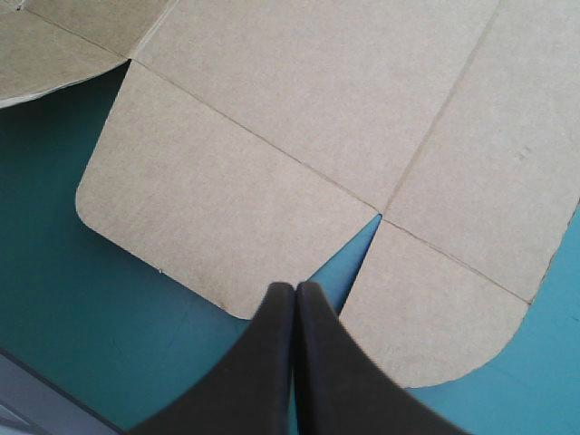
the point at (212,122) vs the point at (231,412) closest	point at (231,412)
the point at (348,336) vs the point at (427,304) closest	point at (348,336)
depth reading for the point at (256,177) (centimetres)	25.3
